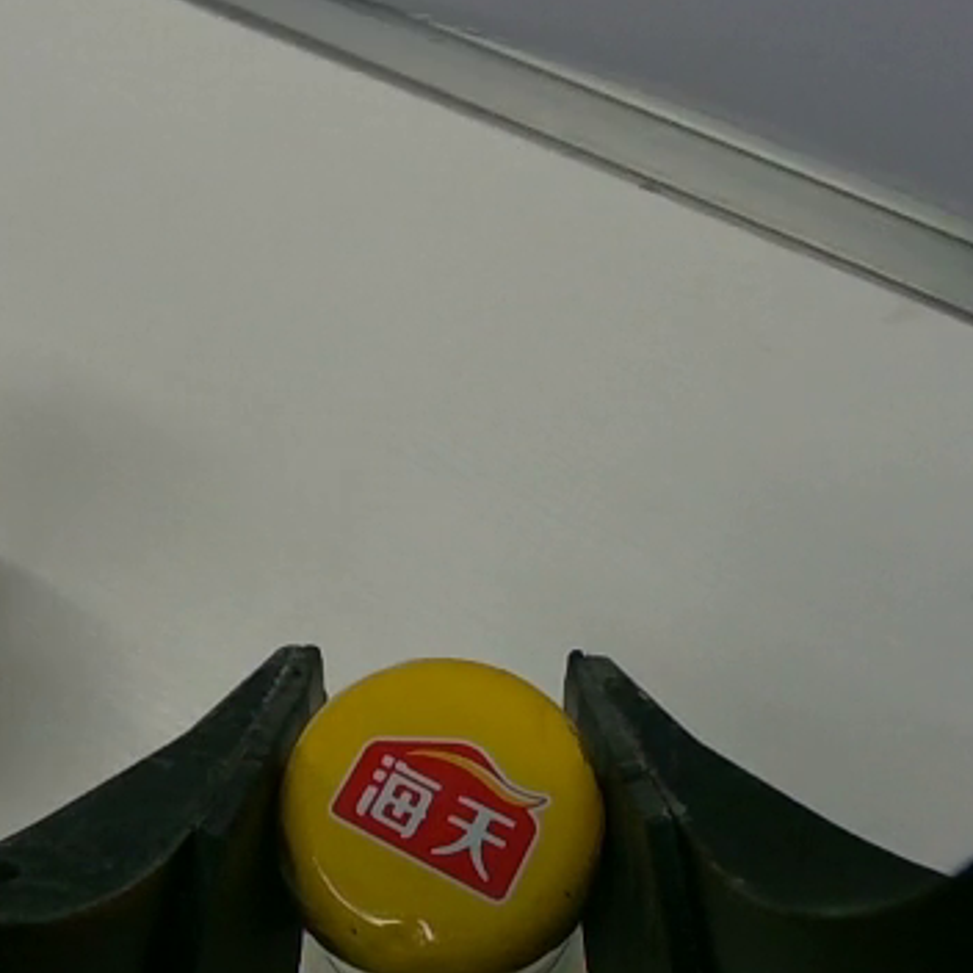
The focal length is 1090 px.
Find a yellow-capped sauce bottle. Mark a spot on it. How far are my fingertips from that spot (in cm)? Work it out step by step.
Where the fingertips would meet: at (441, 673), depth ≈ 14.9 cm
Yellow-capped sauce bottle: at (440, 789), depth ≈ 10.6 cm
Ahead = object depth - fingertip depth = 10.6 - 14.9 = -4.3 cm
Right of the fingertips ≈ 0.0 cm
Down from the fingertips ≈ 0.5 cm
Straight-line distance = sqrt(ahead^2 + right^2 + down^2) = sqrt((-4.3)^2 + 0.0^2 + 0.5^2) = 4.3 cm
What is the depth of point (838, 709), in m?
0.311
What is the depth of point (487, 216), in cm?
38.6
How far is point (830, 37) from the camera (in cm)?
35.6
